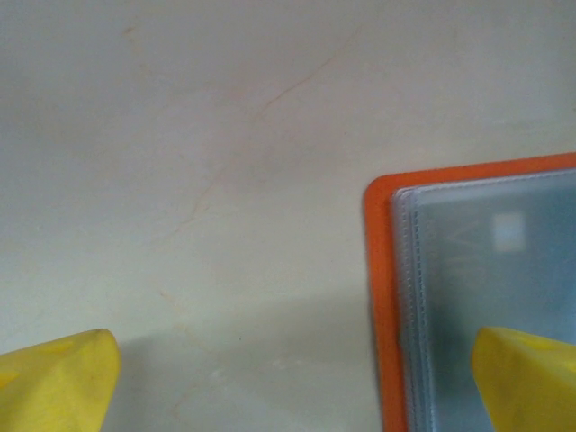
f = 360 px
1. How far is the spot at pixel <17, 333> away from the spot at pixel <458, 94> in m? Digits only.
0.155
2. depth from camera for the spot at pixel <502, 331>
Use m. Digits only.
0.086
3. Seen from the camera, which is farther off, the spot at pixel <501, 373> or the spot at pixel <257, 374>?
spot at pixel <257, 374>
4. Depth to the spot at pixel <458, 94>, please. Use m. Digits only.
0.105
